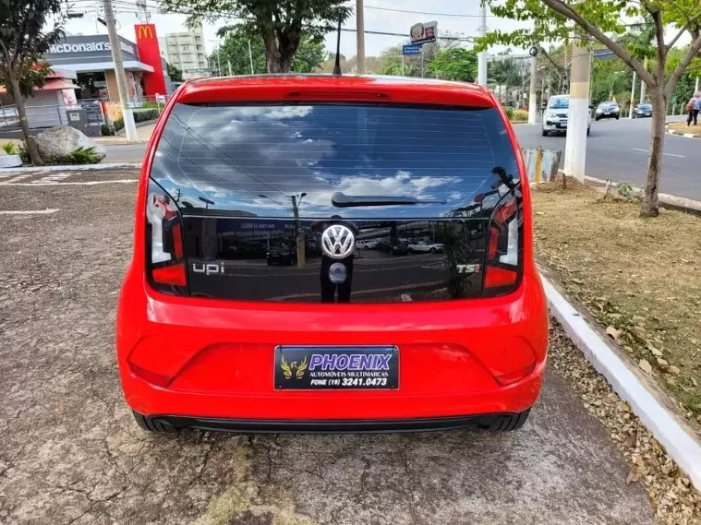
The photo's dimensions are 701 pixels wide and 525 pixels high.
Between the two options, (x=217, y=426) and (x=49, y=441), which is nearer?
(x=217, y=426)

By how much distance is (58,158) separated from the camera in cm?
1292

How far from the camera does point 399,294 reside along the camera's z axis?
197 centimetres

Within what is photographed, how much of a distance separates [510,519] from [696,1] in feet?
18.9

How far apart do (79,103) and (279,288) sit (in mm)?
34947

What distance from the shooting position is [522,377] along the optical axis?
6.77 feet

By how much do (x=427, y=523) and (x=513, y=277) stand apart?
38.7 inches

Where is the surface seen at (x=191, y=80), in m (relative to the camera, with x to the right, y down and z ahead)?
(-0.68, -0.77, 2.30)

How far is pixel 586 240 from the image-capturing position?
5.62 metres

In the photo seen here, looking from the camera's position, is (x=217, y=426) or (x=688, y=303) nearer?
(x=217, y=426)

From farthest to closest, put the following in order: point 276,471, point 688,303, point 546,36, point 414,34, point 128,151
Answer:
point 414,34
point 128,151
point 546,36
point 688,303
point 276,471

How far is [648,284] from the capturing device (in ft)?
14.0

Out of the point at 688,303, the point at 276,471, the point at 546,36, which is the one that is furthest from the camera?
the point at 546,36

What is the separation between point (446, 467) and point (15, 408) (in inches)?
84.3

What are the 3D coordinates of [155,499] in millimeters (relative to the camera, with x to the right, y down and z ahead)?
(-762, 928, 2115)

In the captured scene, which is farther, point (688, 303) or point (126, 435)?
point (688, 303)

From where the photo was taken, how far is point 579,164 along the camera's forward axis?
9.56 metres

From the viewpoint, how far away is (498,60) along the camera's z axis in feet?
241

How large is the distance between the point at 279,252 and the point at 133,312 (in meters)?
0.60

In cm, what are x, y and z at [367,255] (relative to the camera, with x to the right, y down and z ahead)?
(6, -3, 191)

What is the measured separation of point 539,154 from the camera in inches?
350

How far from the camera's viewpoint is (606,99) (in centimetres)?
7390

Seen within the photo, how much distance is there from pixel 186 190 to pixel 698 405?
8.83ft
